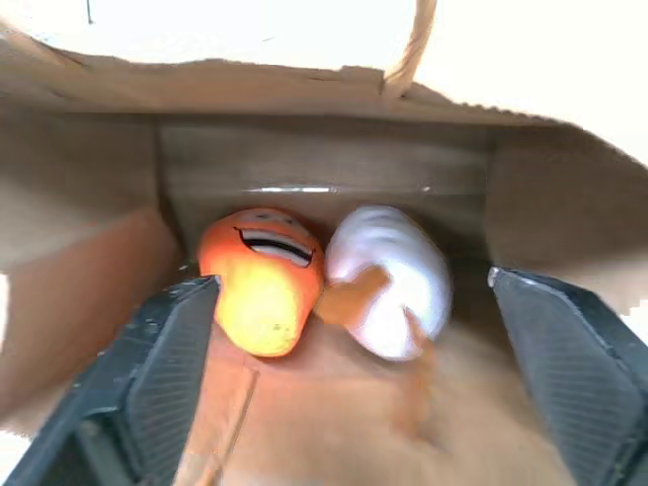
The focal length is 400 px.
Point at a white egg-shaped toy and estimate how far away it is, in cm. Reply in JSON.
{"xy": [377, 235], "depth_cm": 19.8}
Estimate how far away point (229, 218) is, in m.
0.216
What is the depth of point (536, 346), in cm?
8.7
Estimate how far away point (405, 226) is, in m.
0.207
